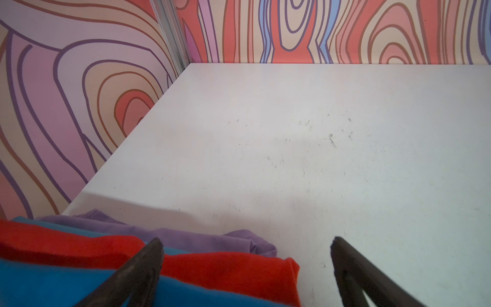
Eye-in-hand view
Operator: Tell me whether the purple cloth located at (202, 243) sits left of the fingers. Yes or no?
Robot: Yes
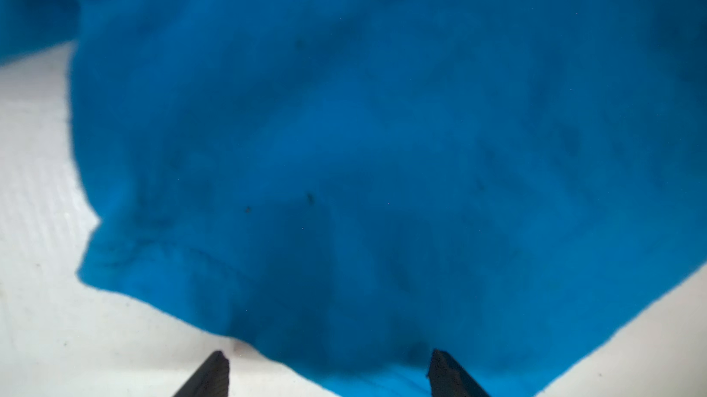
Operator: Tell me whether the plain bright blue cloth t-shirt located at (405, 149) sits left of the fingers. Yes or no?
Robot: No
